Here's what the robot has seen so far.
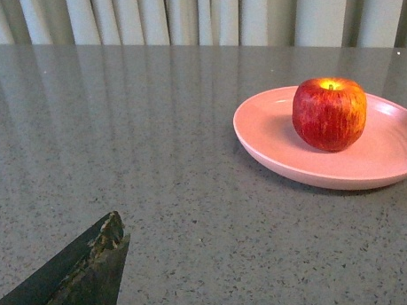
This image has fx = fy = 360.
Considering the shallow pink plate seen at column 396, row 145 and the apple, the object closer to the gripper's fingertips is the apple.
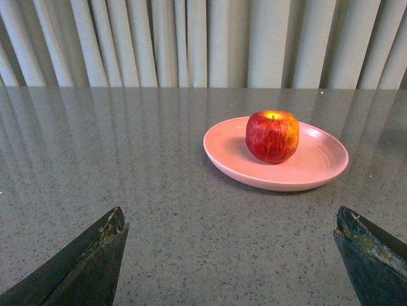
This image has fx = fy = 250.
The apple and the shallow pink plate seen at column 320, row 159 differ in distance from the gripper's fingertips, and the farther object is the shallow pink plate.
